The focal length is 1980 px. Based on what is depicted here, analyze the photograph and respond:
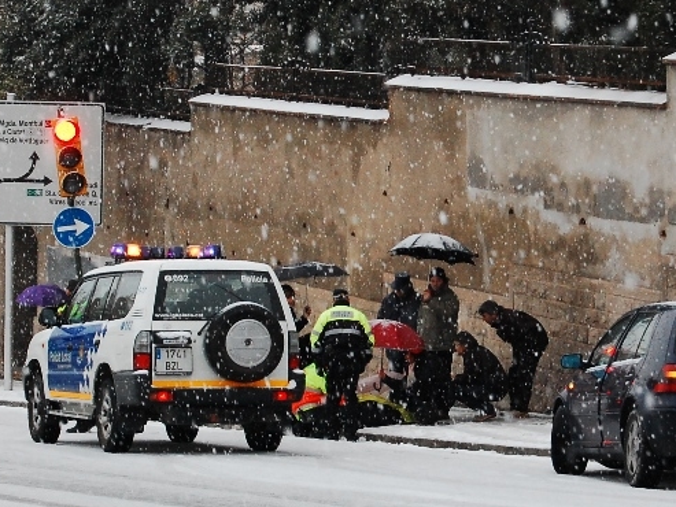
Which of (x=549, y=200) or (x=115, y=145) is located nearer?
(x=549, y=200)

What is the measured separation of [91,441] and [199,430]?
8.64 ft

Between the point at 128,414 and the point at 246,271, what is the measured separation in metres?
1.82

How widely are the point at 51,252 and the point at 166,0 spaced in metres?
8.66

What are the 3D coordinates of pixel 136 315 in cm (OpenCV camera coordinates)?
(-197, 61, 1952)

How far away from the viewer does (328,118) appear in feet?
107

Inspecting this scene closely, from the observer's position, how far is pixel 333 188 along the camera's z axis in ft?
107

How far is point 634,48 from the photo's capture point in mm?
25758

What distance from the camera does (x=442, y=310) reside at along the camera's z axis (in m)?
24.9

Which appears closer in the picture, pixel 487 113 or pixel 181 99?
pixel 487 113

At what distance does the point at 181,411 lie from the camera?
19.2 meters

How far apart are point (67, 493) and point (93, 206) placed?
64.0 feet

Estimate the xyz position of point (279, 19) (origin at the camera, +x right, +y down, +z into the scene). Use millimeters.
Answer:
(-1236, -4903, 41505)

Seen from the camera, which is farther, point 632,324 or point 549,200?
point 549,200

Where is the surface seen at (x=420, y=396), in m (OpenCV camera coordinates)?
(1.01, 1.77, 24.39)

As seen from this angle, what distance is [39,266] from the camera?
4855 centimetres

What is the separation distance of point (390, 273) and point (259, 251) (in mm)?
4813

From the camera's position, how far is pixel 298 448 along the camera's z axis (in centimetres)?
2093

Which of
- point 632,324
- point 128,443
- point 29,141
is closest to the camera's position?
point 632,324

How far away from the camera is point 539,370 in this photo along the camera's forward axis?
2663 centimetres

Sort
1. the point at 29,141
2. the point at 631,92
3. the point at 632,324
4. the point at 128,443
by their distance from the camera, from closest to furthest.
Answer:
the point at 632,324 < the point at 128,443 < the point at 631,92 < the point at 29,141

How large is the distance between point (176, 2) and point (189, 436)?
20.7 meters

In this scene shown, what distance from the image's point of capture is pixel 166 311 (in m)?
19.4
